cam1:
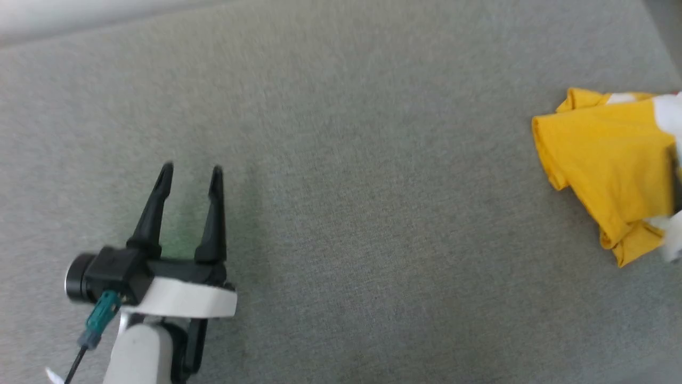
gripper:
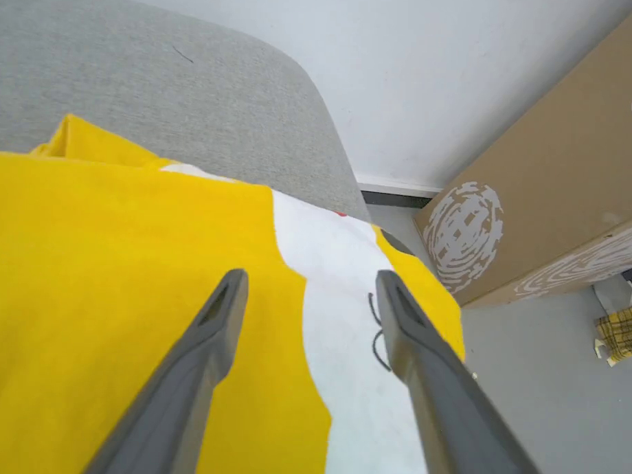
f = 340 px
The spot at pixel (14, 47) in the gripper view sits 8 in from the camera.
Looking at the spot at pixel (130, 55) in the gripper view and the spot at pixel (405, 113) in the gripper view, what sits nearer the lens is the spot at pixel (130, 55) in the gripper view.
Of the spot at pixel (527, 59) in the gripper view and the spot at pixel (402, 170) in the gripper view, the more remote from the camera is the spot at pixel (402, 170) in the gripper view.
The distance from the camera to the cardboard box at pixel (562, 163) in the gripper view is 21 in.
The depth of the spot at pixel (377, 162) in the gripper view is 27 in.
